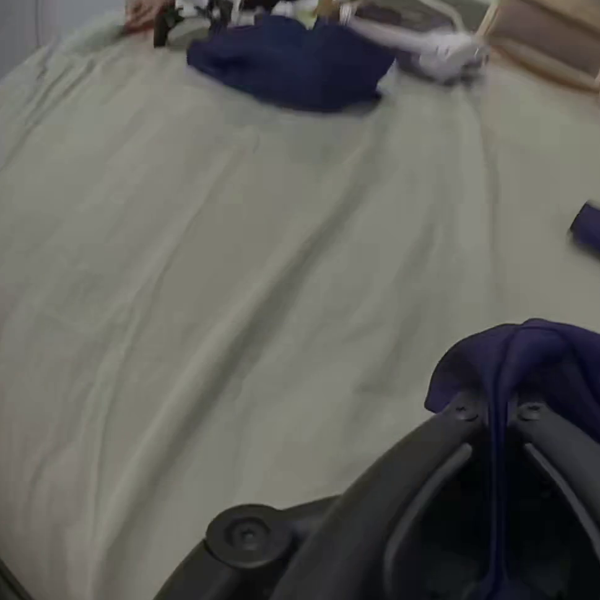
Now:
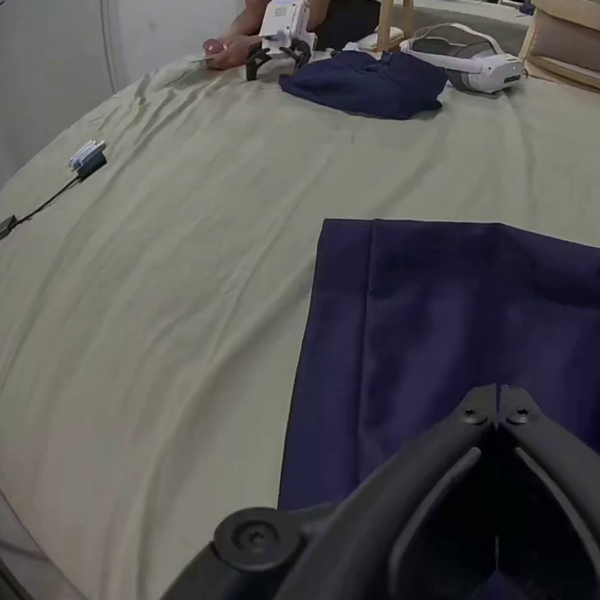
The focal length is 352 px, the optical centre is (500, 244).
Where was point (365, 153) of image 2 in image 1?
[270, 168]
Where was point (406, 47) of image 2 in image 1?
[348, 14]
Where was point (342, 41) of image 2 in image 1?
[274, 0]
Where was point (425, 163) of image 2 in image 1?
[351, 187]
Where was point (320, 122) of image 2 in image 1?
[221, 114]
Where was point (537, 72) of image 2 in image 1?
[496, 56]
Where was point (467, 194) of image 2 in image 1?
[408, 245]
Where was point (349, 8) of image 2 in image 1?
out of view
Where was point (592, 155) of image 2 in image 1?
[566, 177]
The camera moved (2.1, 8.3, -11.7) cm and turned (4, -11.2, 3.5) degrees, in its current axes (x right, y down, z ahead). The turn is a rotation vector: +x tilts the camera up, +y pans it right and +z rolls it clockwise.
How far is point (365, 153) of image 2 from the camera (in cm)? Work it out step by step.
Match in image 1: (270, 168)
Lens distortion: too large to triangulate
Depth ≈ 44.2 cm
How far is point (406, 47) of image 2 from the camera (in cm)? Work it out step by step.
Match in image 1: (348, 14)
Lens distortion: too large to triangulate
Depth ≈ 73.2 cm
